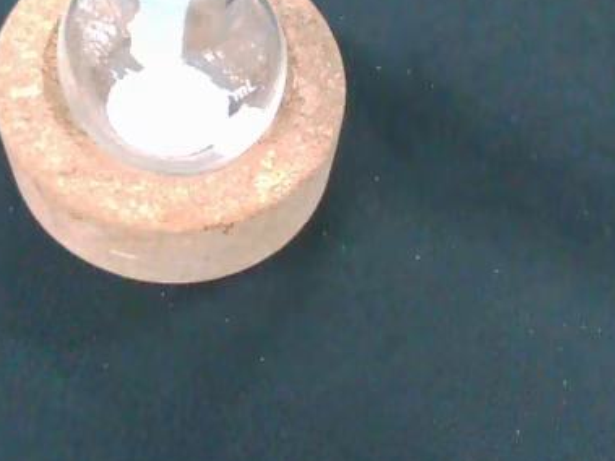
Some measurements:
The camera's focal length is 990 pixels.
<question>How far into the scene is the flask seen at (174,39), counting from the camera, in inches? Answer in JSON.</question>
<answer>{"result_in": 8.0}</answer>
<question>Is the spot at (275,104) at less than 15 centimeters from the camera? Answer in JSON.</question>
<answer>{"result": false}</answer>
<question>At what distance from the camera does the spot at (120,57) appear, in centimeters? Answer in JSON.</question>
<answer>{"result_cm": 21.0}</answer>
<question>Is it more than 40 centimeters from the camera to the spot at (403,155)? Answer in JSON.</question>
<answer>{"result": false}</answer>
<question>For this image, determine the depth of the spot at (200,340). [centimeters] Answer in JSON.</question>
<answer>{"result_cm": 23.1}</answer>
